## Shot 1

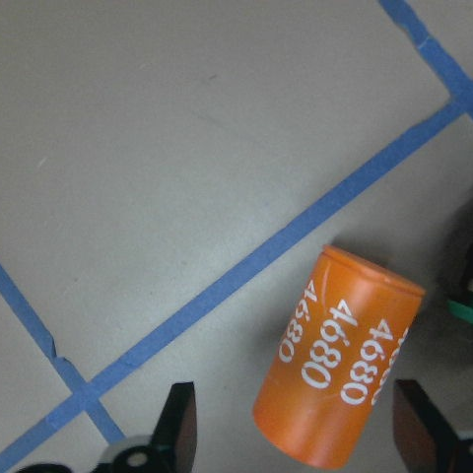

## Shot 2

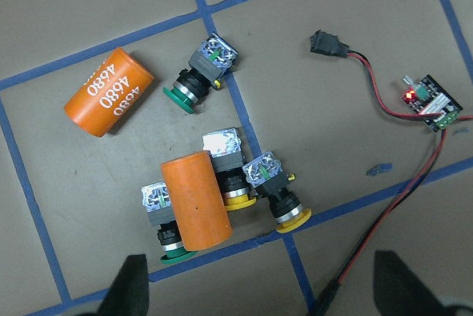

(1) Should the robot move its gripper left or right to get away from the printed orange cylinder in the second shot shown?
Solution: Right
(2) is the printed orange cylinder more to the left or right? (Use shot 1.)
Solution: Right
